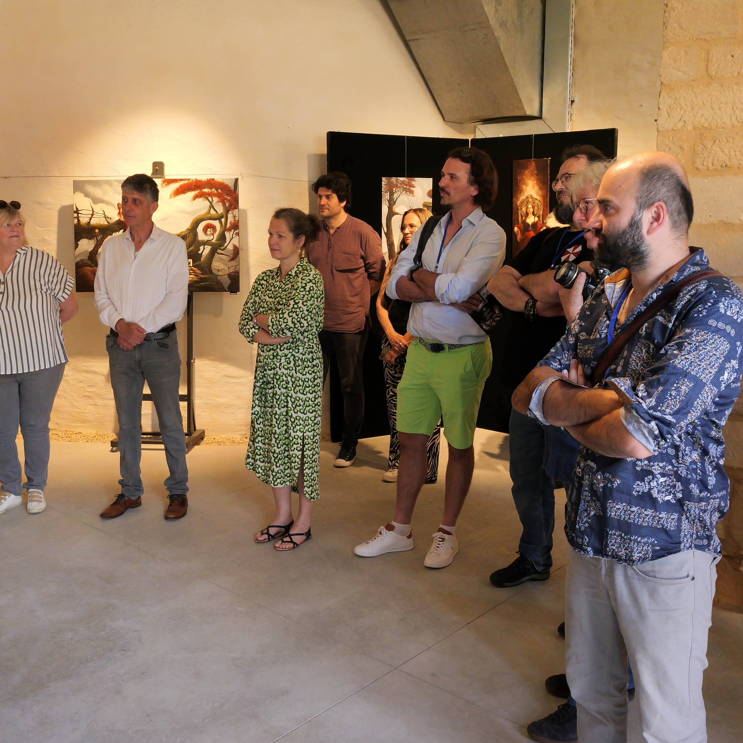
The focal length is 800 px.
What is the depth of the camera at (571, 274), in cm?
225.8
